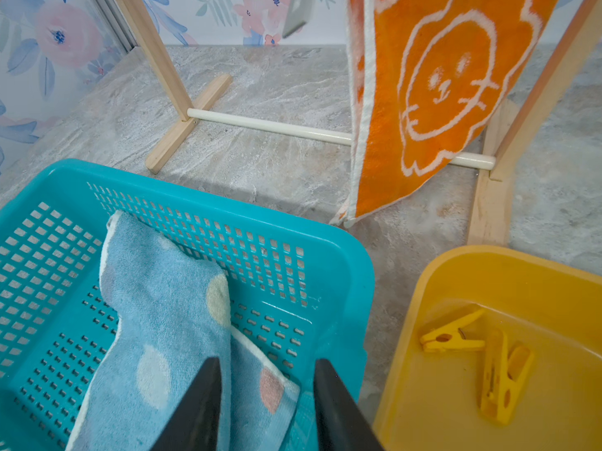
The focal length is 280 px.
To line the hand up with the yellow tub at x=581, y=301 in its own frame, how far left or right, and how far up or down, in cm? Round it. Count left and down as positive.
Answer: [-21, 4]
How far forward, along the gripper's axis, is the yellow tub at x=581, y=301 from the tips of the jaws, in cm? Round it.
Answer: 8
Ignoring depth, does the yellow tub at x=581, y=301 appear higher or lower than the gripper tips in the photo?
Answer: higher
